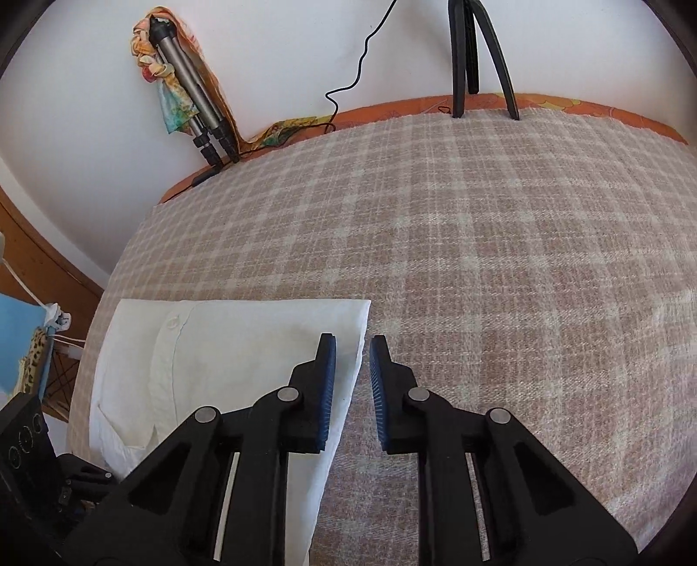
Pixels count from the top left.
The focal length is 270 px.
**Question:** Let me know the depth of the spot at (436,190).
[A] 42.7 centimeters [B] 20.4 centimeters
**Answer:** B

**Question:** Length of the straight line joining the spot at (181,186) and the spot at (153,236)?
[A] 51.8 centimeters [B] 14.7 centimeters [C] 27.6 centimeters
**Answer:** B

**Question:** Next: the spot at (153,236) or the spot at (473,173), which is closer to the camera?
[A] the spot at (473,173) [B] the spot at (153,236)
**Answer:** A

